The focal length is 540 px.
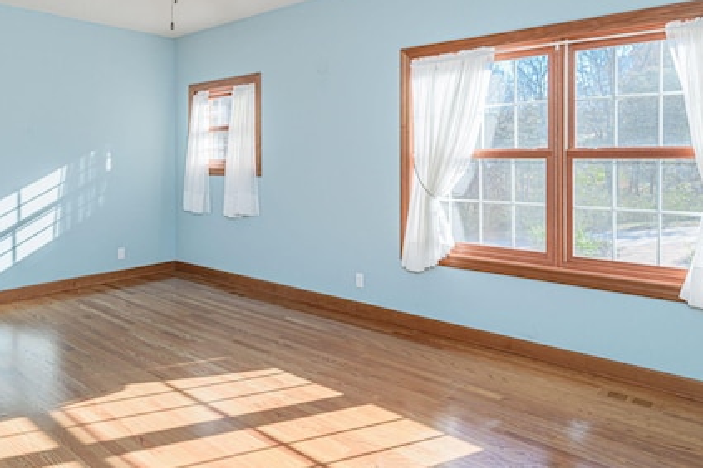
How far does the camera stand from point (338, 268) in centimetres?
498

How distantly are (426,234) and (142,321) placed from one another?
2.52 m

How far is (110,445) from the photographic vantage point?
8.64 ft

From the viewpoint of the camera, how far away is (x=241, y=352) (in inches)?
155

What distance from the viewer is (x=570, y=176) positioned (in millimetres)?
3634

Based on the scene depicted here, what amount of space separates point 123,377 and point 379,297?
6.92 feet

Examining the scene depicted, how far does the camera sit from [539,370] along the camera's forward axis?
142 inches

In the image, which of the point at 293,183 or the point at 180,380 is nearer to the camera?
the point at 180,380

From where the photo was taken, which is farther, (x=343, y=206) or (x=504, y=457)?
(x=343, y=206)

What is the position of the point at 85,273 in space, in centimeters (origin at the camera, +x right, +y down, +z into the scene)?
(-289, 42, 582)

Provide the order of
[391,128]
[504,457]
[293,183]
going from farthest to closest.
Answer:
1. [293,183]
2. [391,128]
3. [504,457]

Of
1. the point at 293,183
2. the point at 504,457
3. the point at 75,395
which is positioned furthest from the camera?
the point at 293,183

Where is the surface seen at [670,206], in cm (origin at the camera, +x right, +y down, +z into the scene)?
(189, -17, 330)

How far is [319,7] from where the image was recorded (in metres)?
4.89

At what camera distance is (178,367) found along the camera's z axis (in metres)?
3.63

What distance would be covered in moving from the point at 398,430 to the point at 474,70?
2.50 m

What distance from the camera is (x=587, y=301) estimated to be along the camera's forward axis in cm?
359

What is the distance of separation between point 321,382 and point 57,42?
449cm

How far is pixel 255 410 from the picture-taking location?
303 cm

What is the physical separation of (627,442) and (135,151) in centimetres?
555

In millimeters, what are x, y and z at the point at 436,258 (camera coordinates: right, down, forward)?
(643, 181, 4204)

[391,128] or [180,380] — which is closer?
[180,380]

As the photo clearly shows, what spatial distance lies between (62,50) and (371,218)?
12.1ft
